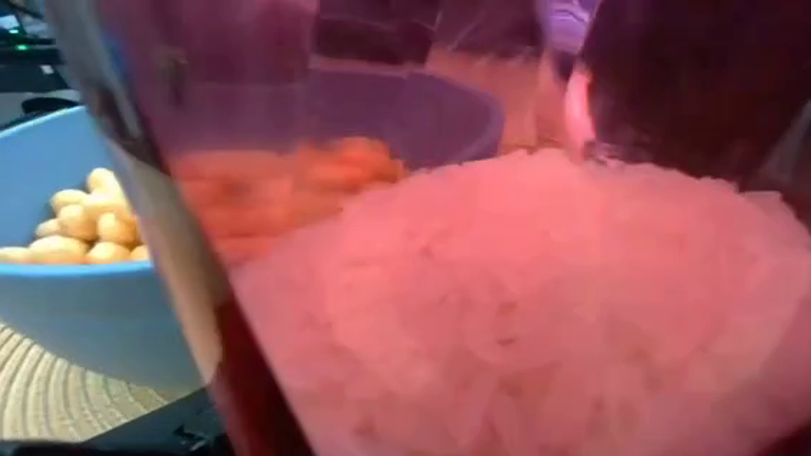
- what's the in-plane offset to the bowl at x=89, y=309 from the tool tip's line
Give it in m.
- 0.084 m to the left, then 0.014 m up
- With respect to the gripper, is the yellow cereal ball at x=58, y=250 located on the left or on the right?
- left
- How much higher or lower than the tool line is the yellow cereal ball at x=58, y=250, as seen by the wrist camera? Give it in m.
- 0.012 m up
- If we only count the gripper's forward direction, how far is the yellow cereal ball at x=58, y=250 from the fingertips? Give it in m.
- 0.028 m
